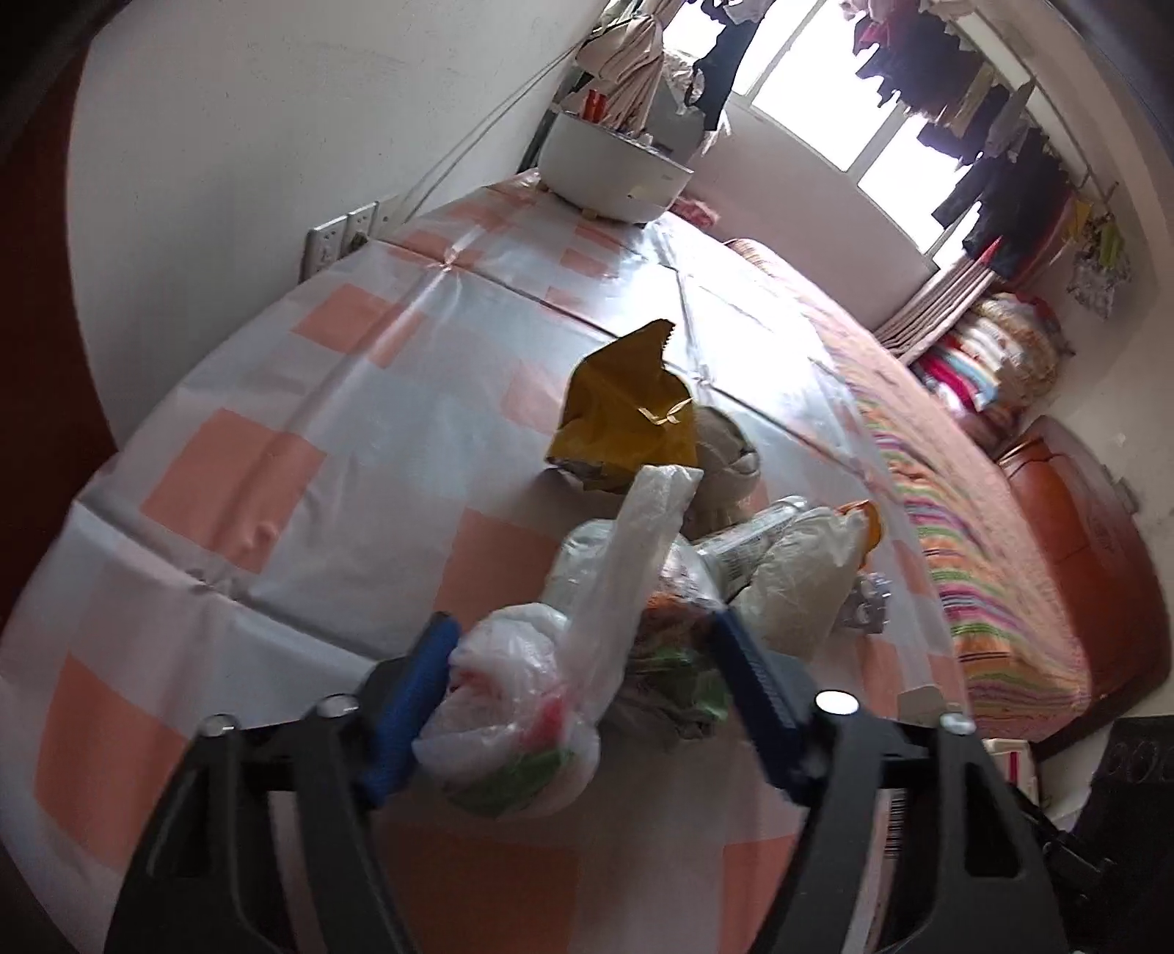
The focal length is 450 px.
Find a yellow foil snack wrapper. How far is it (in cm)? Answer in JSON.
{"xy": [625, 412], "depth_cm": 17.0}
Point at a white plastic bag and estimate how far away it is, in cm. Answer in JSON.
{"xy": [511, 740], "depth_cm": 7.0}
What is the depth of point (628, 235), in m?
0.50
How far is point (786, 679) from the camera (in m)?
0.08
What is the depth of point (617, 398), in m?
0.17
